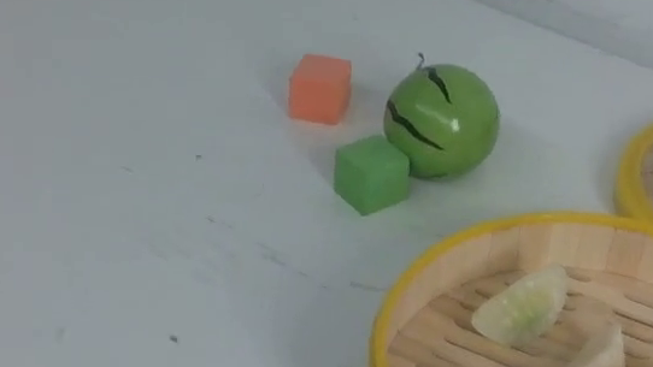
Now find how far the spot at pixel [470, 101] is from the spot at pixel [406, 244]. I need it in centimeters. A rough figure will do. 10 centimeters
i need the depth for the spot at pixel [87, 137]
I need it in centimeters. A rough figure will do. 77 centimeters
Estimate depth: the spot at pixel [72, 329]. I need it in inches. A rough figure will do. 24 inches
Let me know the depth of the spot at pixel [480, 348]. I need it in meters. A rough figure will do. 0.56 meters
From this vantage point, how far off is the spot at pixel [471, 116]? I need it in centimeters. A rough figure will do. 69 centimeters
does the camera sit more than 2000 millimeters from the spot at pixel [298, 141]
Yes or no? no
